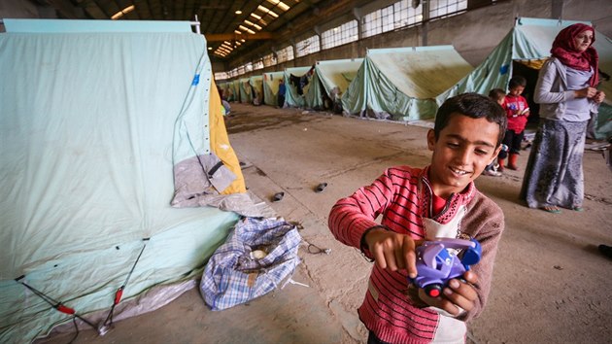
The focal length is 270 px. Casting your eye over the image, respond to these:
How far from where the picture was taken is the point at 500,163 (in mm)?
3545

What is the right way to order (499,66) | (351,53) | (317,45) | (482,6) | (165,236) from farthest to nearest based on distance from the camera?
(317,45)
(351,53)
(482,6)
(499,66)
(165,236)

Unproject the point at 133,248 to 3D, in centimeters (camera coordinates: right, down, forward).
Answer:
(-126, 56, 195)

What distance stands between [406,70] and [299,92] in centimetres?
571

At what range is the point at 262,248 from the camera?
2246 mm

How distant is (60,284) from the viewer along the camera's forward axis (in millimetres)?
1753

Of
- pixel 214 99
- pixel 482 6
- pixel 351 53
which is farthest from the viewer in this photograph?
pixel 351 53

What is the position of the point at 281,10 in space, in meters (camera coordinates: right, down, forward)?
(-1.59, -10.36, 17.02)

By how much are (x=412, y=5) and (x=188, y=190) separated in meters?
11.8

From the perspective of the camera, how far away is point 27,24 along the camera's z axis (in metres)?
2.00

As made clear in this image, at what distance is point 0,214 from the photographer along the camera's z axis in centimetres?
180

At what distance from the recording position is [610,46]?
510cm

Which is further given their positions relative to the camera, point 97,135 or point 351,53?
point 351,53

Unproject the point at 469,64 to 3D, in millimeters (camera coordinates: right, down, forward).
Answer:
(5433, -3563, 8820)

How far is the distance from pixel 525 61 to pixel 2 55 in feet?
27.2

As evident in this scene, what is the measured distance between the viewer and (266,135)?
24.4 feet

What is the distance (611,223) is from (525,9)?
7932mm

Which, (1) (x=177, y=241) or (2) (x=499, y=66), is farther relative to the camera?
(2) (x=499, y=66)

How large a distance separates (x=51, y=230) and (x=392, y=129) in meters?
6.39

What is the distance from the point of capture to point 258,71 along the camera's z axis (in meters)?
27.5

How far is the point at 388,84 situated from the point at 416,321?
7.64 meters

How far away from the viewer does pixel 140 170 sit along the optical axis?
2150 millimetres

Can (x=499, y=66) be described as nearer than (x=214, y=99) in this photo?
No
